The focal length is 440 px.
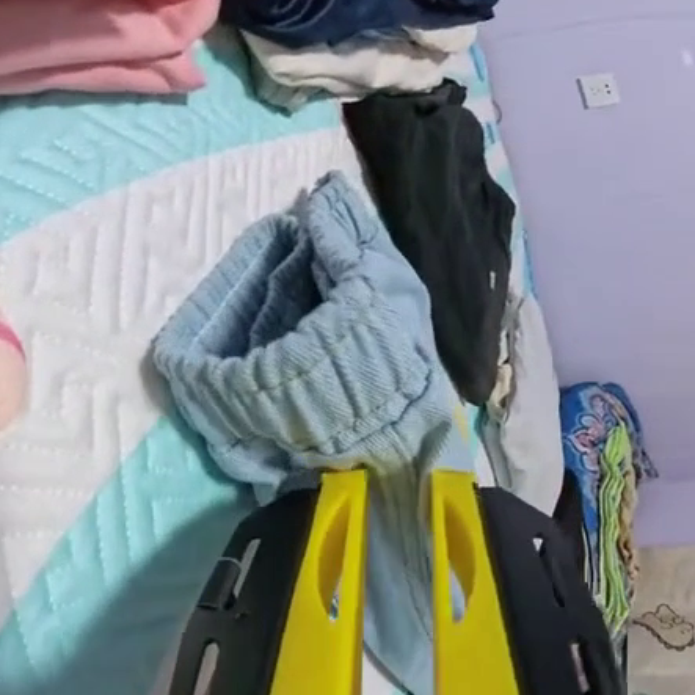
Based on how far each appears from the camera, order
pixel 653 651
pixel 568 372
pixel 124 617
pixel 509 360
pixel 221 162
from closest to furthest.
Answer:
1. pixel 124 617
2. pixel 221 162
3. pixel 509 360
4. pixel 653 651
5. pixel 568 372

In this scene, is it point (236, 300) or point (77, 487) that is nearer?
point (77, 487)

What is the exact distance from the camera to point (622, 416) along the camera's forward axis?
4.676ft

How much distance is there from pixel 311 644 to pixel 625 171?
1491 mm

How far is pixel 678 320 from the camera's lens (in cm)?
128.9

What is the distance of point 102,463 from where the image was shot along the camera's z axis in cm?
12.3

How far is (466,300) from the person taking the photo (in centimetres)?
46.3

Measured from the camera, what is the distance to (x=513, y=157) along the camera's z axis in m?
1.265

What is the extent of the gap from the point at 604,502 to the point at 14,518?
1.436 m

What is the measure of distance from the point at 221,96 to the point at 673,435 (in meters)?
1.958

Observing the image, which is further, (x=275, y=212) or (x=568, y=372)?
(x=568, y=372)

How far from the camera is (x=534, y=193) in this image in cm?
129.7

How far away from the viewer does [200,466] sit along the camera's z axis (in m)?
0.156

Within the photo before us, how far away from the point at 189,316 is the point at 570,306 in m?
1.523

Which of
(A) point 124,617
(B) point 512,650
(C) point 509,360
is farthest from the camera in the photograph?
(C) point 509,360

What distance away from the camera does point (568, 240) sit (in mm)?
1326

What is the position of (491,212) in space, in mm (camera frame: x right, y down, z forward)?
(200, -203, 617)

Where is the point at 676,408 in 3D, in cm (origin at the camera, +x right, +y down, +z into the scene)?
(130.2, 17.1, 143.8)

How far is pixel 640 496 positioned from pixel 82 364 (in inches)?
81.34

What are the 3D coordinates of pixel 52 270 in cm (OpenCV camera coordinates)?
(-8.8, -2.8, 12.0)

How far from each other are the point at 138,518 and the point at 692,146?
1.549 meters

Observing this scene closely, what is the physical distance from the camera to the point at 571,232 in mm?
1310
